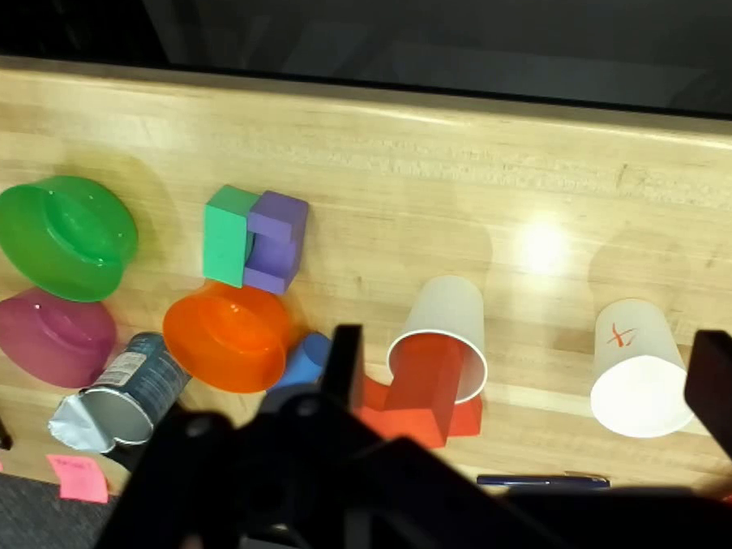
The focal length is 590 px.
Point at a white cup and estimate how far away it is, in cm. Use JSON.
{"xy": [639, 407], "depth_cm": 44.9}
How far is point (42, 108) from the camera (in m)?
0.495
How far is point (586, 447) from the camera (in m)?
0.609
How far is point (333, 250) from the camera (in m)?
0.525
